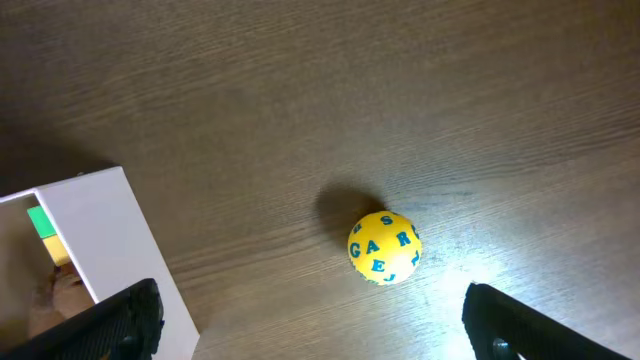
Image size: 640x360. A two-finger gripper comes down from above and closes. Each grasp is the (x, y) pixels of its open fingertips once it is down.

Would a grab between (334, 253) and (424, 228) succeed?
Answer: Yes

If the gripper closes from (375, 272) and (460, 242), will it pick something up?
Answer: No

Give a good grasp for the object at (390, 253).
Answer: [[345, 272], [416, 212]]

